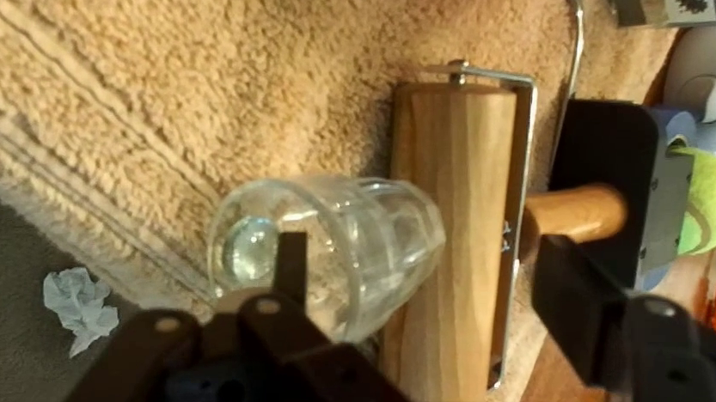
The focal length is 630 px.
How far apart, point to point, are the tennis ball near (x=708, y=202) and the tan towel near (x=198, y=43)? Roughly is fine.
31 cm
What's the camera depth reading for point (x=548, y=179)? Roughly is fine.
32 cm
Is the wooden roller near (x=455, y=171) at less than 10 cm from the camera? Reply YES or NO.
NO
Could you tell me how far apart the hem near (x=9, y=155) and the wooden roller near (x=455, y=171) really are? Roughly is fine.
13 cm
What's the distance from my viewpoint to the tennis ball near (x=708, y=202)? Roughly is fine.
36 cm
